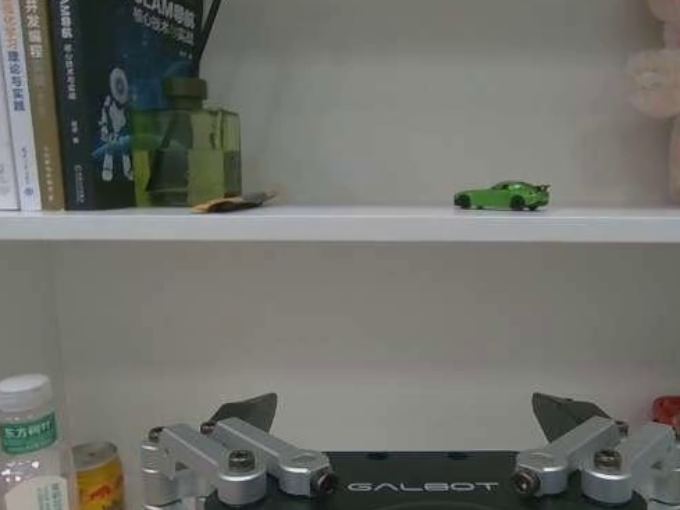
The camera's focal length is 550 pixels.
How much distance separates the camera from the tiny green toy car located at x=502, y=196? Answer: Estimated at 0.455 m.
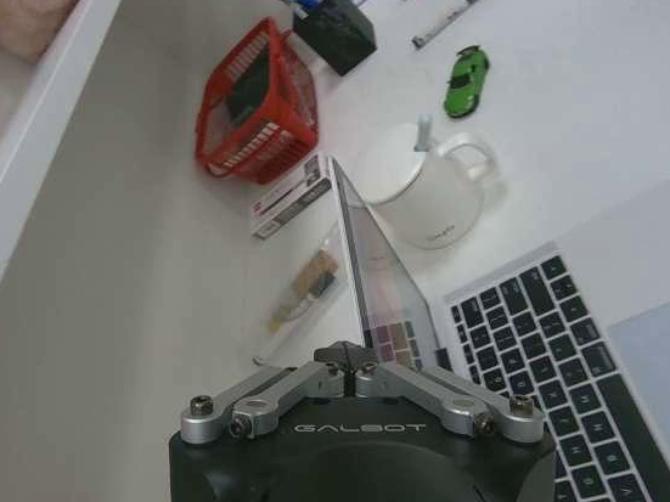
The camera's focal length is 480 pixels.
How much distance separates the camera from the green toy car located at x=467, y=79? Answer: Estimated at 0.520 m.
